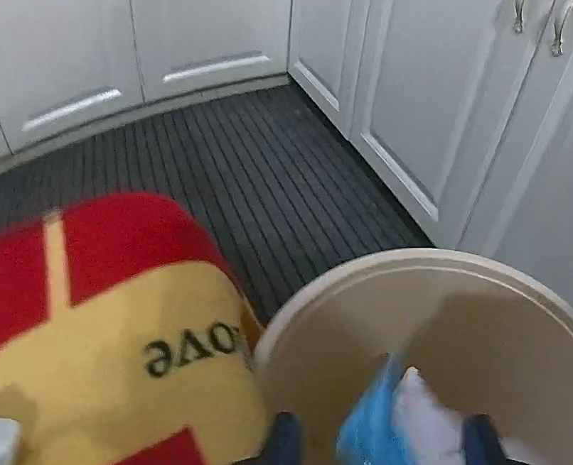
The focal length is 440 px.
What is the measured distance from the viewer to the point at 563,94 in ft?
1.502

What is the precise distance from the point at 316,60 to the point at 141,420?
3.844 feet

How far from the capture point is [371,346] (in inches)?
13.80

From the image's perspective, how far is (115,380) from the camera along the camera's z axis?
0.175m

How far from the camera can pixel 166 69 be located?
1.242m

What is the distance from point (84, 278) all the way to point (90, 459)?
96mm

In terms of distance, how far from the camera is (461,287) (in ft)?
1.027

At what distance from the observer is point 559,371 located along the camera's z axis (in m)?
0.279

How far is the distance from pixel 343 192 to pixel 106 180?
0.630m

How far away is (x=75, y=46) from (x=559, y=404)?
4.354ft

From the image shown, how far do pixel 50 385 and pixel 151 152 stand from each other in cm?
108.9

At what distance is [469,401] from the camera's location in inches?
15.25

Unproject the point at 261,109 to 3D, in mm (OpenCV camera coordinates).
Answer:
(-88, -380, 1319)

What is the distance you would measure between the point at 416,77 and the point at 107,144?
90.6 centimetres

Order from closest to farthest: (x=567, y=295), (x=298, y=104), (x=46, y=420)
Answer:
(x=46, y=420) < (x=567, y=295) < (x=298, y=104)

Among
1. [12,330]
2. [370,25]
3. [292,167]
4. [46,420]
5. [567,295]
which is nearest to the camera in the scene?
[46,420]

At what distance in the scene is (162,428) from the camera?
6.32 inches

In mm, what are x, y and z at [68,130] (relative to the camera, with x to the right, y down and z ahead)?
(-685, -342, 1224)

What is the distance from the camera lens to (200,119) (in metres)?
1.293

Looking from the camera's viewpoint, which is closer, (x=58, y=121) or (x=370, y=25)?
(x=370, y=25)

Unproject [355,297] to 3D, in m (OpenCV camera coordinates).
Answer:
(0.049, 0.046, 0.308)

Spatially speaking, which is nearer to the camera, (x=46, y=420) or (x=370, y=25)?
(x=46, y=420)
